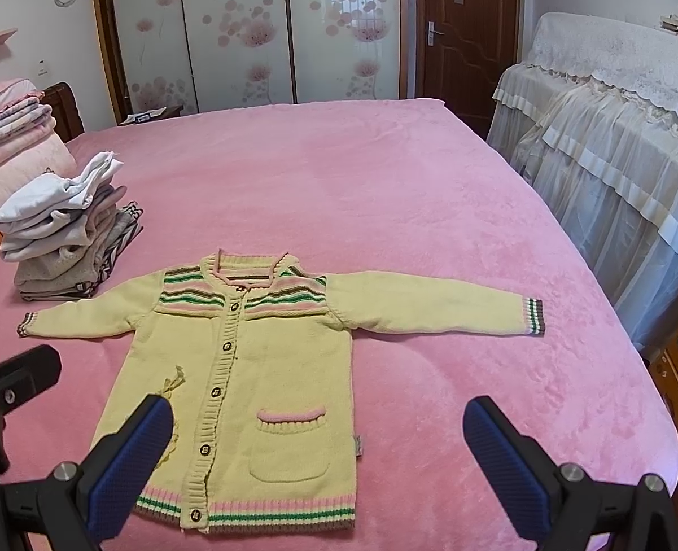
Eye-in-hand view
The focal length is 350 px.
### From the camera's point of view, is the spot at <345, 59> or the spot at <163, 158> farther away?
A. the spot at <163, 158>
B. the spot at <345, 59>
B

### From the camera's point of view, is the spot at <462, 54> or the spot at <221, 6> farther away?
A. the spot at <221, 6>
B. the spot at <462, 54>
B

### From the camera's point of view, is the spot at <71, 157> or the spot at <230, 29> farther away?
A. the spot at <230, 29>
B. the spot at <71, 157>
A

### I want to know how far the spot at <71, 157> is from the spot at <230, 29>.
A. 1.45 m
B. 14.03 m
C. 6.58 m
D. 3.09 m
A

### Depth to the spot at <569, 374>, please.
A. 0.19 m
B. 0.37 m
B

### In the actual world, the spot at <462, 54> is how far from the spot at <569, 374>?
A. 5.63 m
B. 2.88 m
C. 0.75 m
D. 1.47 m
B

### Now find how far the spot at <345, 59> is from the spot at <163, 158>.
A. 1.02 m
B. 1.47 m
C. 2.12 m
B

